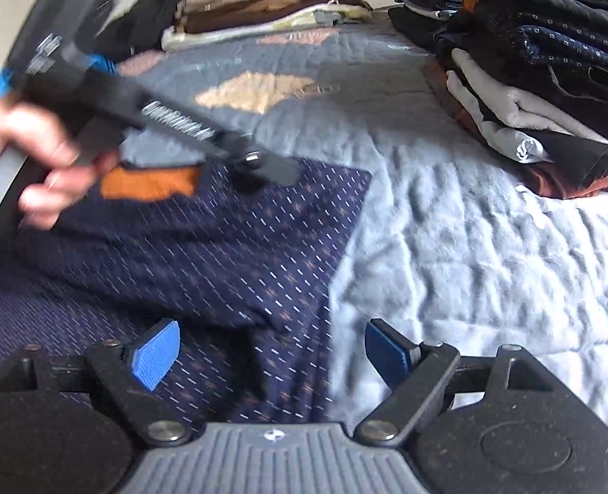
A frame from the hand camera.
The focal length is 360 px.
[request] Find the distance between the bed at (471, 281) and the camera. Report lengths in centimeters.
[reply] 24.0 centimeters
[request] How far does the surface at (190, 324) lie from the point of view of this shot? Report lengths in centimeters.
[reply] 23.0 centimeters
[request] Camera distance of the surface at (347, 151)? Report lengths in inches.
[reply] 15.6 inches
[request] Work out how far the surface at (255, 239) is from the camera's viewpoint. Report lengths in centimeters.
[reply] 25.5 centimeters
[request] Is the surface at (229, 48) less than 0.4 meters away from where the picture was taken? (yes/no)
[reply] no
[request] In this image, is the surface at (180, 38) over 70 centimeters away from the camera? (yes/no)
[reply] yes
